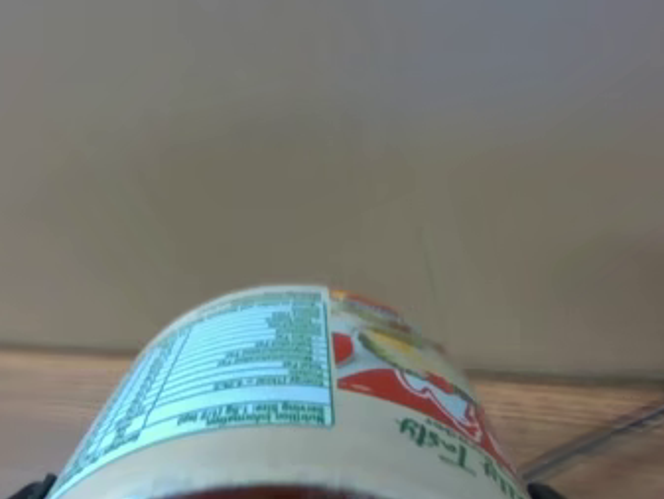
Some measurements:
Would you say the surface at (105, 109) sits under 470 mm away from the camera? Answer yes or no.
yes
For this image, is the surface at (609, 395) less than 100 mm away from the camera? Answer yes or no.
no
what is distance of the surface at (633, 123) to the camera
175 mm
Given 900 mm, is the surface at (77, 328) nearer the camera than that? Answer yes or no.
yes
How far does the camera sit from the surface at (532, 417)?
282 mm
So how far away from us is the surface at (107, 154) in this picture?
231 mm
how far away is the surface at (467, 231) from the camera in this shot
223 mm
